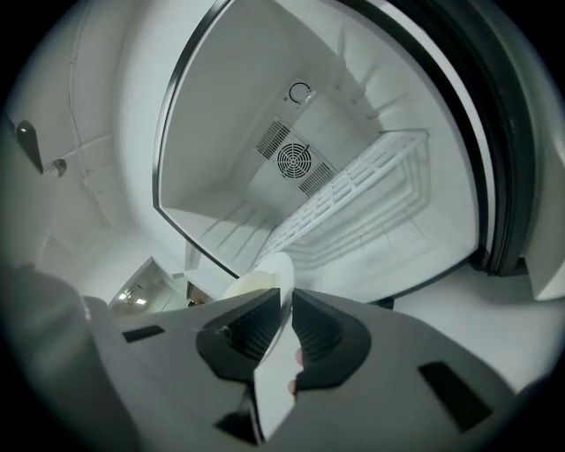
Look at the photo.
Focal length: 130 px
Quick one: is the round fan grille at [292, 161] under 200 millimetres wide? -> yes
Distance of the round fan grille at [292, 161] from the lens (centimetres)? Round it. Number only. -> 29
